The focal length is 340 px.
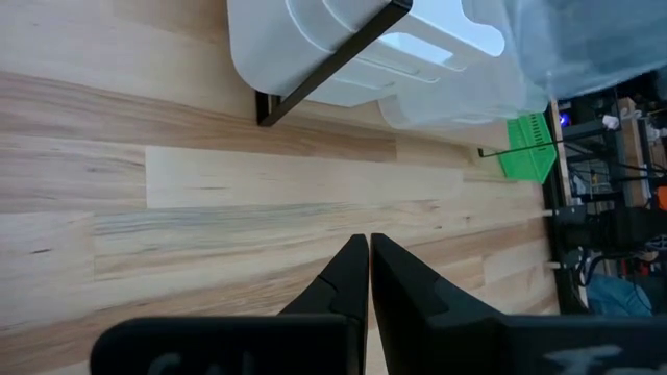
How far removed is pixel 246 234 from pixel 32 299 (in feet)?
0.429

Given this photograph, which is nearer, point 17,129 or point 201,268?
point 17,129

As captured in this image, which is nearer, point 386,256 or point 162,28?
point 386,256

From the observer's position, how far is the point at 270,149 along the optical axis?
294 millimetres

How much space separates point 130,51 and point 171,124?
2.15 inches

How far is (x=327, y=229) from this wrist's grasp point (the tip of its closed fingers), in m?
0.218

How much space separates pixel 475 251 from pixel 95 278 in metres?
0.463

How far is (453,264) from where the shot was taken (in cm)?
46.0

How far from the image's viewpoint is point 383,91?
0.857 ft

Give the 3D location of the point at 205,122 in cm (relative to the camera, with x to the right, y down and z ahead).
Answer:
(-10.1, -5.3, 25.9)

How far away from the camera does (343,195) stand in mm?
344

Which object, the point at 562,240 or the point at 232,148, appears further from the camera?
the point at 562,240

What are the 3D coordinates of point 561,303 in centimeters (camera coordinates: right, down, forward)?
(46.9, 23.6, 69.9)

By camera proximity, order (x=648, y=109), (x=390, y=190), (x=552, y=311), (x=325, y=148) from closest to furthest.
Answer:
1. (x=325, y=148)
2. (x=390, y=190)
3. (x=552, y=311)
4. (x=648, y=109)

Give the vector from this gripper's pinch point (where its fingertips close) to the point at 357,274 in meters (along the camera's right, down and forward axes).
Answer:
(-0.005, 0.000, -0.034)

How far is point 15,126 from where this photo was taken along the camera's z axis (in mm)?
188

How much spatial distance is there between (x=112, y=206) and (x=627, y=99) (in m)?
2.190

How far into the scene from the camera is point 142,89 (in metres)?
0.233

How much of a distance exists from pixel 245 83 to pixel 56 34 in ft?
0.407

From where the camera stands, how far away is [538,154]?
566 millimetres

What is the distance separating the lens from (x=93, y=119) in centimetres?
21.2

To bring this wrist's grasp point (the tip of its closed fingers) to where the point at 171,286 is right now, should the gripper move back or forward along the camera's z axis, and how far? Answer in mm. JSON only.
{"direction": "forward", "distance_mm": 121}

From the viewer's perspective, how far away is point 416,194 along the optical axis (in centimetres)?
42.4

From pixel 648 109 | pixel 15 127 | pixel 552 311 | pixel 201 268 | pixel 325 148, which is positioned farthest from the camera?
pixel 648 109

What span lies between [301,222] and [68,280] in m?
0.170

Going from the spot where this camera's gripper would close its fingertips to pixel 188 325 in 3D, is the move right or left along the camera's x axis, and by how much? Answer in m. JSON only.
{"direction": "left", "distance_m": 0.026}

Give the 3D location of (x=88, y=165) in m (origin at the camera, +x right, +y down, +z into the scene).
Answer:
(-0.154, -0.016, 0.208)
